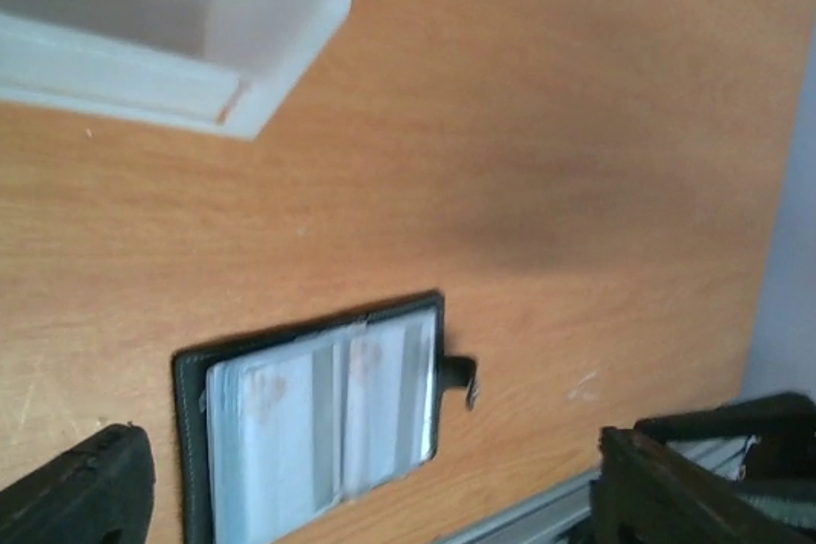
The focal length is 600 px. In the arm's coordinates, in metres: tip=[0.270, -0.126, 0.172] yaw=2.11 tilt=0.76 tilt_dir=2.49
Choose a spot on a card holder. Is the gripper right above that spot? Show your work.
Card holder: at (455, 373)
Spot straight below the gripper: (76, 273)
Gap right in the image ≈ 0.192 m
Gap up in the image ≈ -0.086 m
Image right, in the arm's axes = (cos(yaw), sin(yaw)) = (cos(2.11), sin(2.11)) = (-0.513, 0.858)
Image up, in the arm's axes = (-sin(yaw), cos(yaw)) = (-0.858, -0.513)
Move = gap right × image right + gap up × image up = 0.192 × (-0.513, 0.858) + (-0.086) × (-0.858, -0.513) = (-0.025, 0.209) m
Goal = tip + move = (0.270, -0.126) + (-0.025, 0.209) = (0.245, 0.083) m
Length of the move = √((-0.025)² + 0.209²) = 0.210 m
Lined up (within 0.02 m)? 0.210 ≥ 0.02, so no
